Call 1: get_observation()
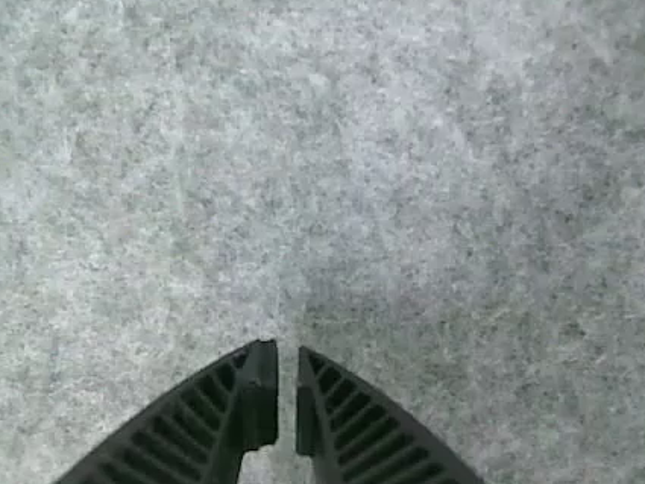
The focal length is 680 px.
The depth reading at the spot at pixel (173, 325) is 140 mm.
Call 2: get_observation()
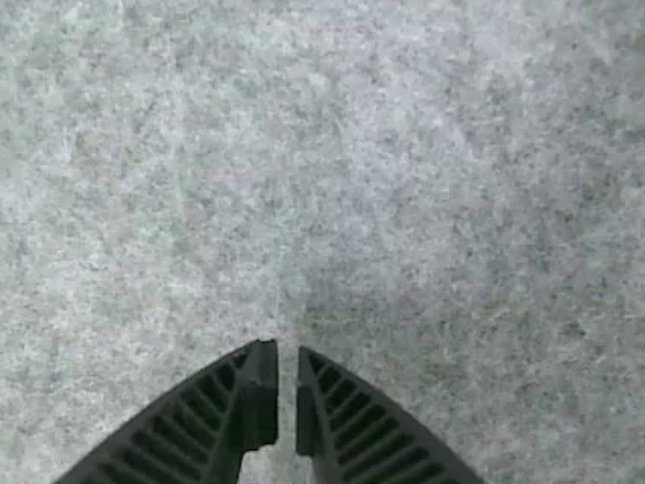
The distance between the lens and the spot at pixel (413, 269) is 138 mm.
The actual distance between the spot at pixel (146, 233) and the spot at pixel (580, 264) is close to 88 mm.
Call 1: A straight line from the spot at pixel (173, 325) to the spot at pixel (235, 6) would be 69 mm long.
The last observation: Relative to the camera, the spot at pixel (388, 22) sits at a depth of 144 mm.
